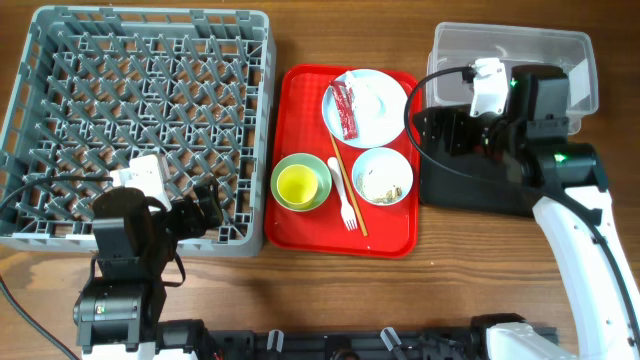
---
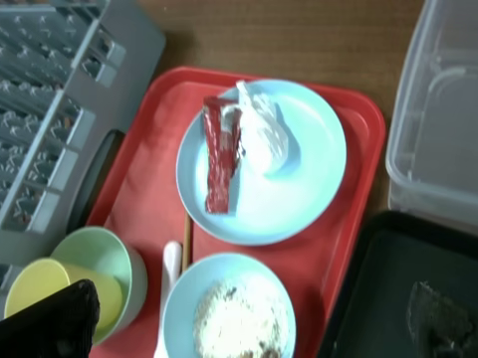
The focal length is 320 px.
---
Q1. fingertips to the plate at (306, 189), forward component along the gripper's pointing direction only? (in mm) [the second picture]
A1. Approximately 222 mm.

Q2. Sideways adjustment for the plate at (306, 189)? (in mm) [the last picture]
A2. Right: 52 mm.

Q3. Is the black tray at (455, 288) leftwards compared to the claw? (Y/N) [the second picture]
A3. N.

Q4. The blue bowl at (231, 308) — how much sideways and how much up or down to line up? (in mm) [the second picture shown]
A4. Left: 21 mm, down: 169 mm.

